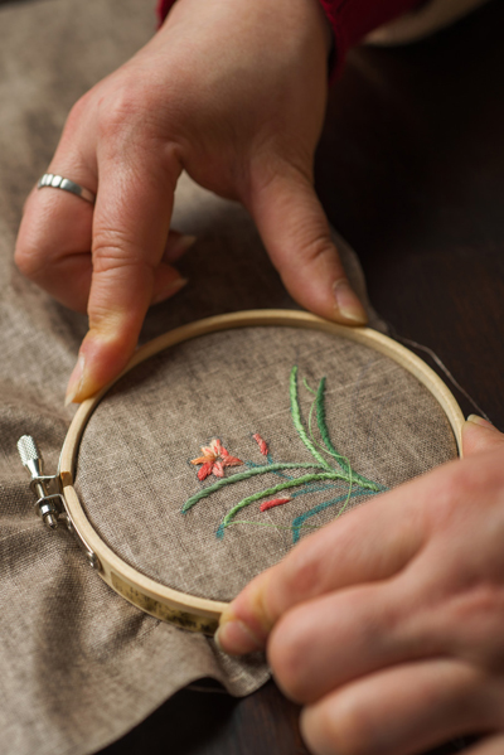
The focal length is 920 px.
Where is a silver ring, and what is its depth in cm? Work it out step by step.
Position in the image: (66, 187)
Edge pixels: (42, 178), (95, 197)
Span in the image = √((95 - 42)² + (197 - 178)²) = 56 px
Physical span ≈ 2.0 cm
Distance = focal length · physical span / span in the image = 920 · 2.0 / 56 = 32.9 cm
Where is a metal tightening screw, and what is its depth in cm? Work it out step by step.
Position in the image: (38, 479)
Edge pixels: (24, 435), (53, 528)
Span in the image = √((53 - 24)² + (528 - 435)²) = 97 px
Physical span ≈ 3.0 cm
Distance = focal length · physical span / span in the image = 920 · 3.0 / 97 = 28.5 cm
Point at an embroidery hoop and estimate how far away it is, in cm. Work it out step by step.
Position in the image: (146, 586)
Edge pixels: (93, 564), (369, 329)
Span in the image = √((369 - 93)² + (564 - 329)²) = 362 px
Physical span ≈ 10.4 cm
Distance = focal length · physical span / span in the image = 920 · 10.4 / 362 = 26.4 cm
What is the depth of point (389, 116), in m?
0.408
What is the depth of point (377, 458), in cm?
27.5
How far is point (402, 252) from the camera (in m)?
0.352
